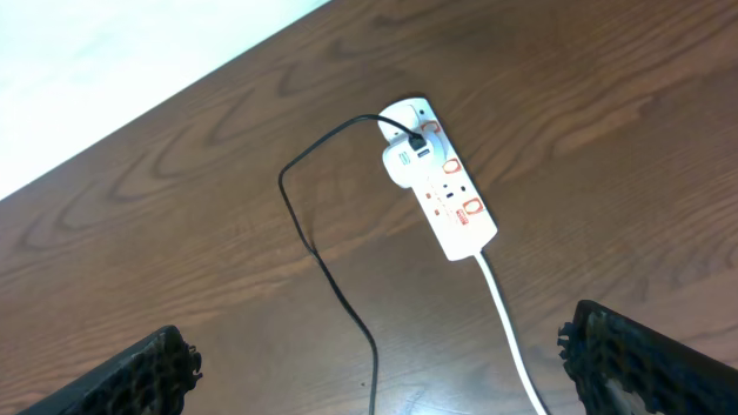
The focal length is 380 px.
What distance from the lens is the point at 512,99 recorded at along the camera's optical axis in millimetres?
472

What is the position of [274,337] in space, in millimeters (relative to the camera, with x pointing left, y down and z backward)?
(125, 172, -501)

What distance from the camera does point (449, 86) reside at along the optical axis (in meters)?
0.494

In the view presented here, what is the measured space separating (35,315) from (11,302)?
0.195 feet

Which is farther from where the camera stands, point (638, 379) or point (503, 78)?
point (503, 78)

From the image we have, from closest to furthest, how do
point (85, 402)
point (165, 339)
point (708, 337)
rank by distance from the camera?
1. point (85, 402)
2. point (165, 339)
3. point (708, 337)

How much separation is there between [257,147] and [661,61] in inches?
20.28

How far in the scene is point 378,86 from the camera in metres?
0.517

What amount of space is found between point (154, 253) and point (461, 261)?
1.462 feet

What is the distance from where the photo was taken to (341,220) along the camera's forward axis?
0.503 meters

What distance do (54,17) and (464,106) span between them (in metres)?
0.494

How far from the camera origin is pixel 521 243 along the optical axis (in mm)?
444

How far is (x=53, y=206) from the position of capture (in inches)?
24.65

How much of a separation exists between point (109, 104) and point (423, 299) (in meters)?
0.544

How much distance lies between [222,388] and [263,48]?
1.605ft

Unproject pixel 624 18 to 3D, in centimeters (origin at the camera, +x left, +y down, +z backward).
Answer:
(-30.6, -22.6, -45.4)

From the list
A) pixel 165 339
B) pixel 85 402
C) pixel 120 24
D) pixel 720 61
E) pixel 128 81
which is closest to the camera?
pixel 85 402

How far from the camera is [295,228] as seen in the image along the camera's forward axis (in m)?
0.517

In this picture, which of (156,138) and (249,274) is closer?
(249,274)

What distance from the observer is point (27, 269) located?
619 millimetres

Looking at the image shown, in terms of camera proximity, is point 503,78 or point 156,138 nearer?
point 503,78

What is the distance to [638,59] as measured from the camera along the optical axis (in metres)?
0.443

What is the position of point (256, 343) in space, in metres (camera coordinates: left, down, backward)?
(0.150, 0.182, -0.506)
